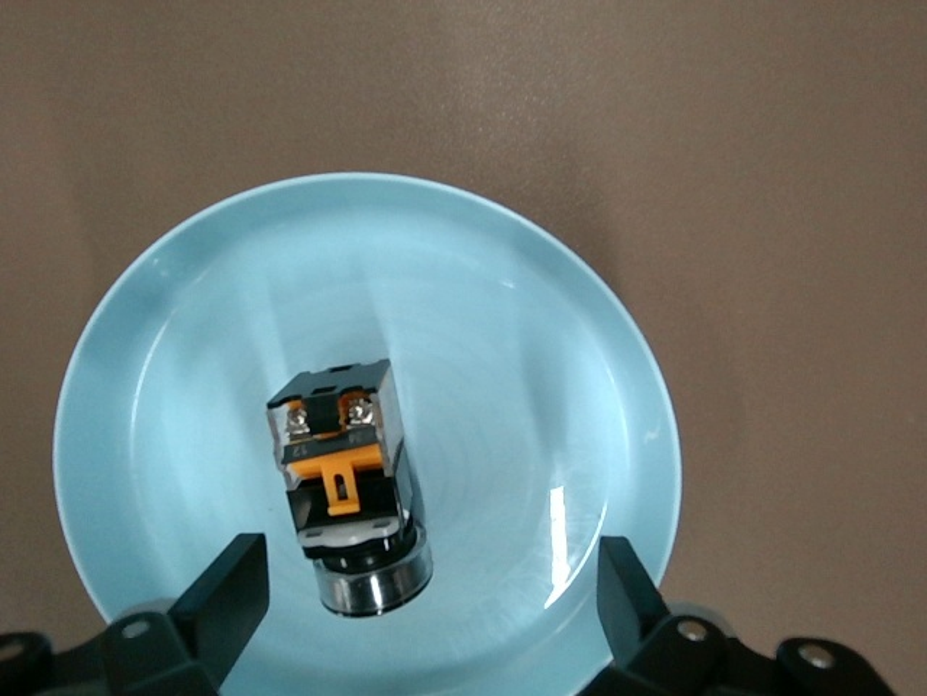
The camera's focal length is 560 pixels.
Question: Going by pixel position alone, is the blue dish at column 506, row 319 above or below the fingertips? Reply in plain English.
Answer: The blue dish at column 506, row 319 appears above the fingertips in the image.

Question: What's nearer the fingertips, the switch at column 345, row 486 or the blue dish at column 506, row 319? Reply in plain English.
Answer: Looks like the switch.

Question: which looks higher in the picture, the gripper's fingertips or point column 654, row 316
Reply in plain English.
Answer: Point column 654, row 316 is higher in the picture.

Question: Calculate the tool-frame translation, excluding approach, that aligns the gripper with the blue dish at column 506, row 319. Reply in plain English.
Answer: Shift 0.9 inches to the right and 2.8 inches up.

